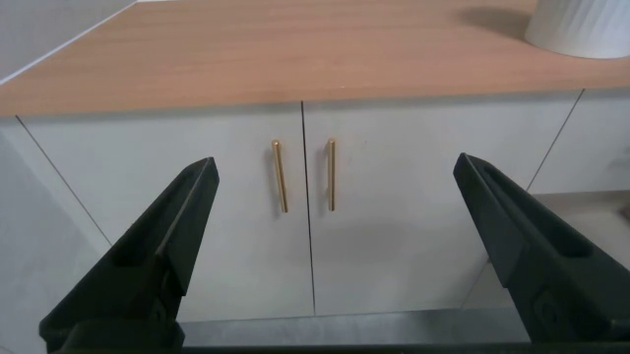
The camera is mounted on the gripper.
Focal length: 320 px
* **depth of the spot at (608, 69):** 43cm.
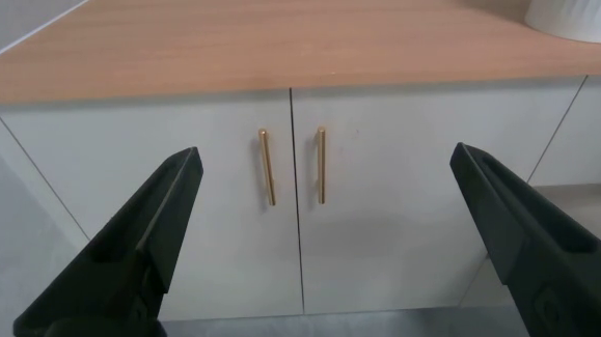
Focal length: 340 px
* **depth of the spot at (497, 292):** 80cm.
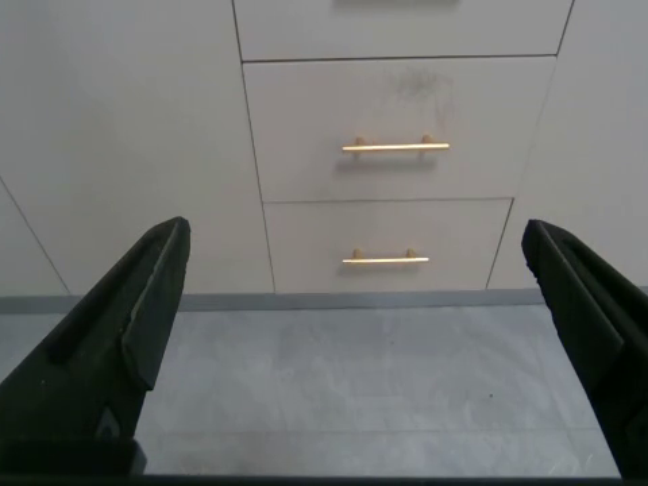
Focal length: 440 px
* **depth of the spot at (413, 390):** 79cm.
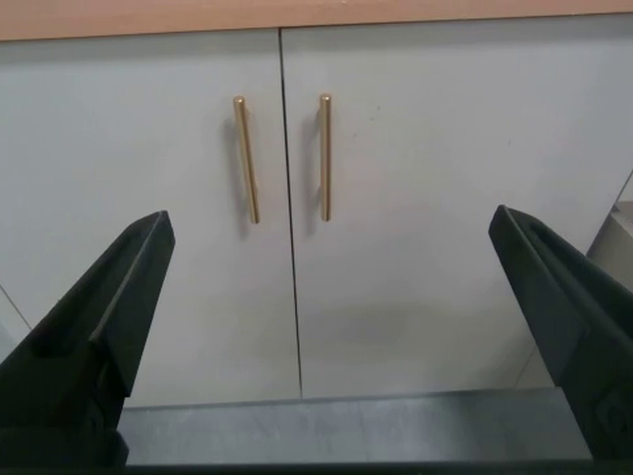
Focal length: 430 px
* **depth of the spot at (452, 38):** 37cm.
